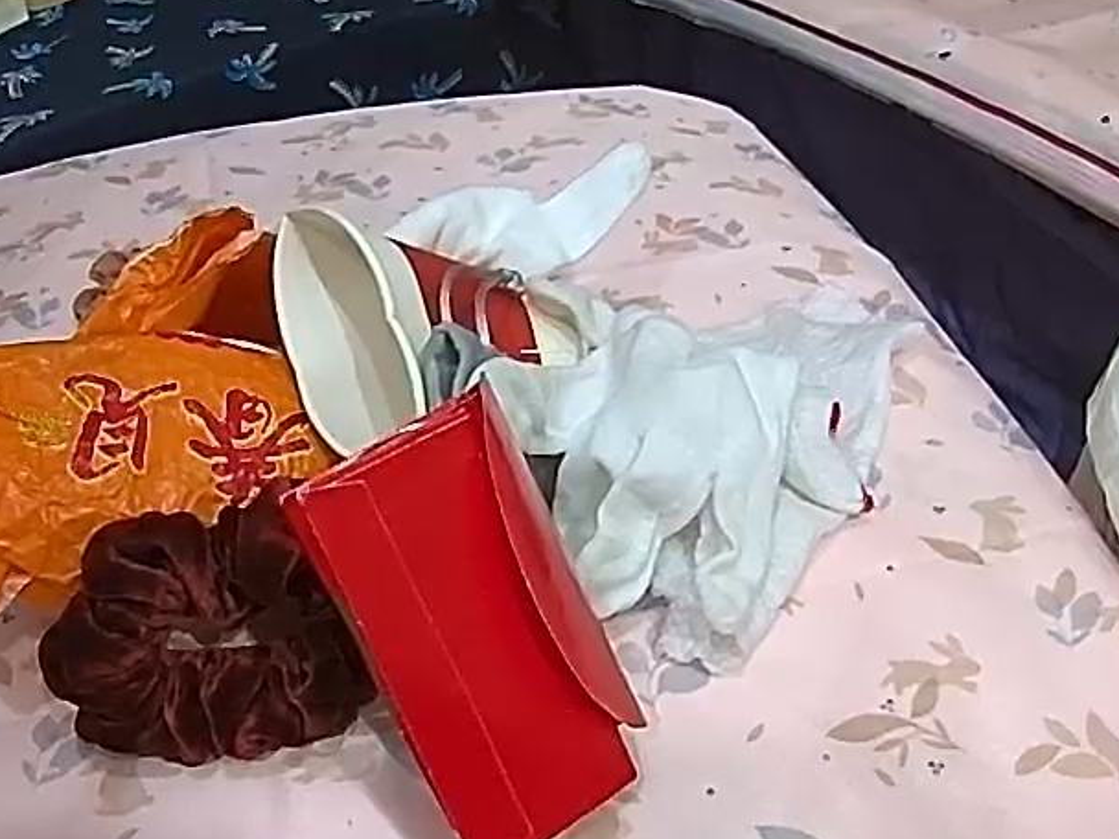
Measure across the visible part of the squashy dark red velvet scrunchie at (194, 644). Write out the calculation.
Real size ≈ 6.1 cm
Edges: (160, 514), (228, 757)
Apparent size = √((228 − 160)² + (757 − 514)²) = 252 px
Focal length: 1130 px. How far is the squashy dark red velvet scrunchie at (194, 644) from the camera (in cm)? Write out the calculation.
Distance = focal length × real size / apparent size = 1130 × 6.1 / 252 = 27.4 cm
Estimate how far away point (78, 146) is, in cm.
69.2
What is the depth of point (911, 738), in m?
0.269
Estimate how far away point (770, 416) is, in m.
0.301
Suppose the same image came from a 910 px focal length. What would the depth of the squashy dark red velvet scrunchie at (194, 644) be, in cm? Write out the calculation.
Distance = focal length × real size / apparent size = 910 × 6.1 / 252 = 22.0 cm
